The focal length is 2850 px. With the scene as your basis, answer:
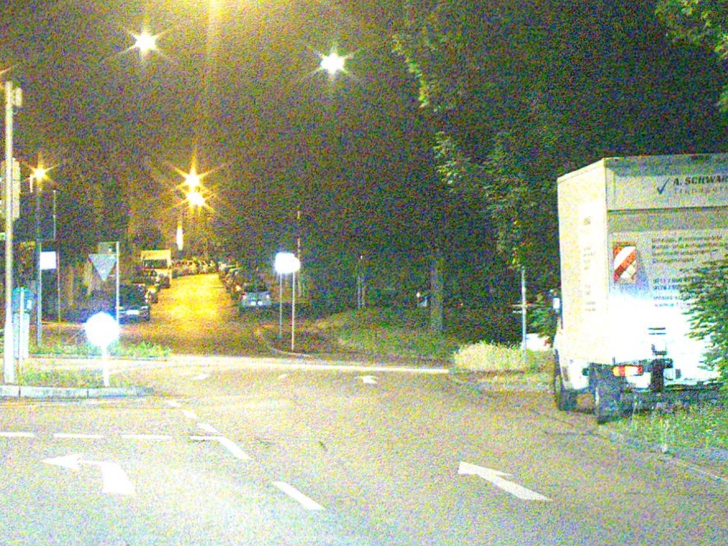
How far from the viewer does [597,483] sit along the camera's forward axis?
923 inches

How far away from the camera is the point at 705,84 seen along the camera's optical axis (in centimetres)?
4545

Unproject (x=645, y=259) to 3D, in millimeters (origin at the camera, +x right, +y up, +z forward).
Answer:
(3112, 143, 31682)

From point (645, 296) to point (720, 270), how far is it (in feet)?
2.89

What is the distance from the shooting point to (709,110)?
143 feet

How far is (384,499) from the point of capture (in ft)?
70.2

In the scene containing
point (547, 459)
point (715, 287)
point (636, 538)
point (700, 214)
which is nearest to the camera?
point (636, 538)

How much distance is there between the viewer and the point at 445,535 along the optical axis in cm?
1803

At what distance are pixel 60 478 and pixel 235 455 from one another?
4.02 metres

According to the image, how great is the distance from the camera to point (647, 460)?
88.4 feet

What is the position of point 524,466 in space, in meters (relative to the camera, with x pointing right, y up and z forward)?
(1.46, -1.76, 26.08)

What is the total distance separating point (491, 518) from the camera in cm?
1961

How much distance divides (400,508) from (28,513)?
2.78 meters

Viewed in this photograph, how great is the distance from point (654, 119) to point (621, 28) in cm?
145

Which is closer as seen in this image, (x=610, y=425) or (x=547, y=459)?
(x=547, y=459)

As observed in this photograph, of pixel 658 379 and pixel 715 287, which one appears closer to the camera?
pixel 715 287

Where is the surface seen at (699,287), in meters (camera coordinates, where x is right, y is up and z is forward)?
(3.72, -0.17, 31.82)

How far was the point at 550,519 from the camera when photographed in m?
19.5

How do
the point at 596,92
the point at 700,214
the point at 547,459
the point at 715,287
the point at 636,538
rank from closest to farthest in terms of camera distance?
the point at 636,538, the point at 547,459, the point at 715,287, the point at 700,214, the point at 596,92

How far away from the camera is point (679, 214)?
104ft

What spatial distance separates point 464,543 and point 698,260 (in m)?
14.5

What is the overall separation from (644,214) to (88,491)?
12155 millimetres

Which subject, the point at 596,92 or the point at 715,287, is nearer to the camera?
the point at 715,287
